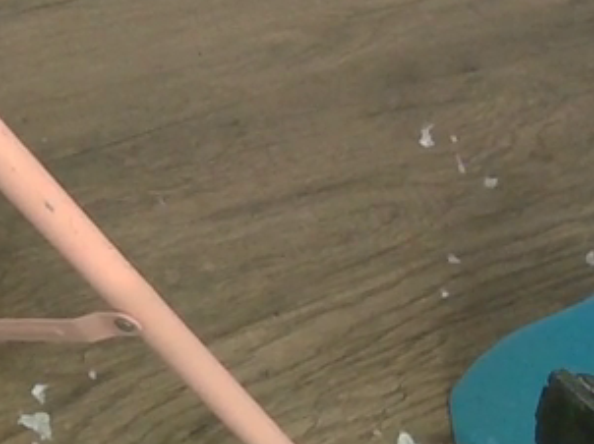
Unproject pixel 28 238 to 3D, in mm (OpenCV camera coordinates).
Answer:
(-141, 9, 393)

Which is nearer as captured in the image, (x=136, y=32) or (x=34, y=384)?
(x=34, y=384)

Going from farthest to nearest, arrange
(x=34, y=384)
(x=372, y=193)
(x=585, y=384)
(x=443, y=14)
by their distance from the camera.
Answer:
(x=443, y=14), (x=372, y=193), (x=34, y=384), (x=585, y=384)

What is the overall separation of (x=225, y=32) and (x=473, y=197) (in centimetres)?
19.4

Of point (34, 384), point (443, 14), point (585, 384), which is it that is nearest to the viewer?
point (585, 384)

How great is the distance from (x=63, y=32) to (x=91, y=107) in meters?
0.07

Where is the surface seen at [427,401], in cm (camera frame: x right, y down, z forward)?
(5.9, 8.2, 37.8)

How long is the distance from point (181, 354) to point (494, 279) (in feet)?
0.74

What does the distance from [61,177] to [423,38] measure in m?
0.27

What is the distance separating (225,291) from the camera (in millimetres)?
395

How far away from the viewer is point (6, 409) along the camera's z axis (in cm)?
34.0

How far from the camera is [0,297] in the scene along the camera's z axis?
0.37 metres

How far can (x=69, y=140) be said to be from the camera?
0.44 m

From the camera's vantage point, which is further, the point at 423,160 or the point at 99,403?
the point at 423,160

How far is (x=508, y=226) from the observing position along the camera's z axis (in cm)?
44.8

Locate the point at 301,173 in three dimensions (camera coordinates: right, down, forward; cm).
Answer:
(0.2, -2.8, 44.8)

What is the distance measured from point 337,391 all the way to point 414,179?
5.60 inches

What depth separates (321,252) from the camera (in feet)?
1.37

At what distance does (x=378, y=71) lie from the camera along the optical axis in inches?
20.04

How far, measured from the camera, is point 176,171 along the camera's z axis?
1.427ft

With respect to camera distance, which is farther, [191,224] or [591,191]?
[591,191]

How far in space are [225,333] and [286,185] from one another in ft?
0.33

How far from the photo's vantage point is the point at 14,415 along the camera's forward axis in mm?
339
